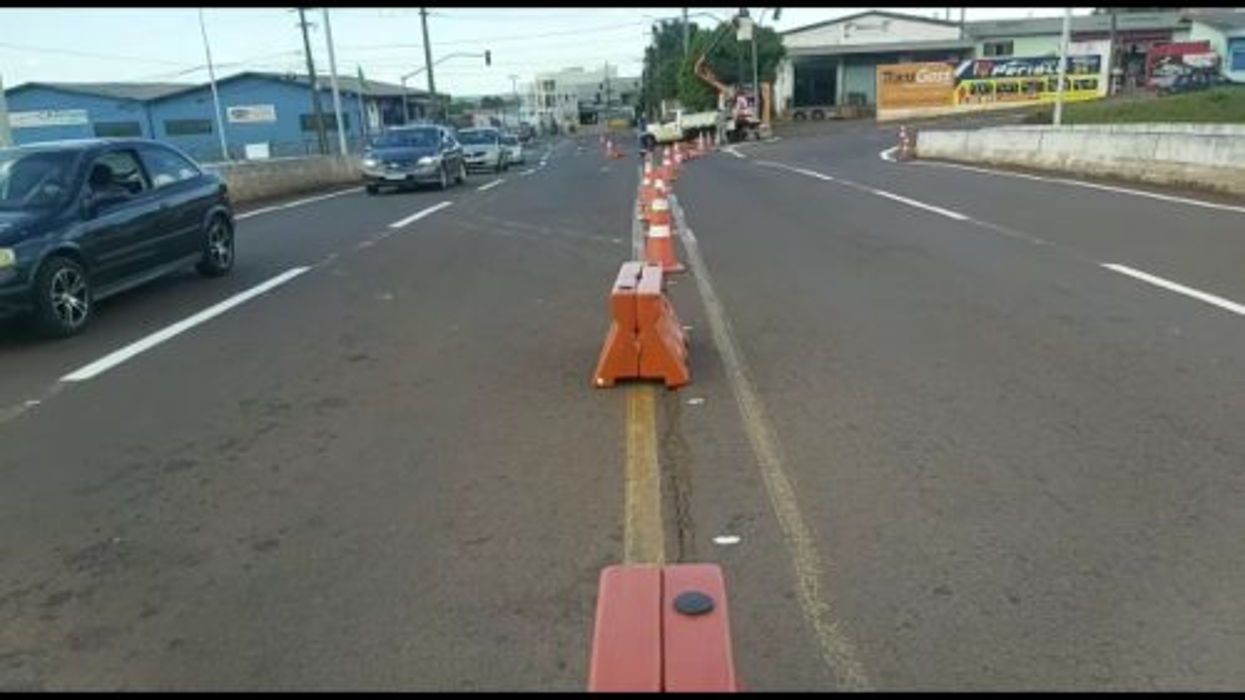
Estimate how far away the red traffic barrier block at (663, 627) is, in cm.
234.4
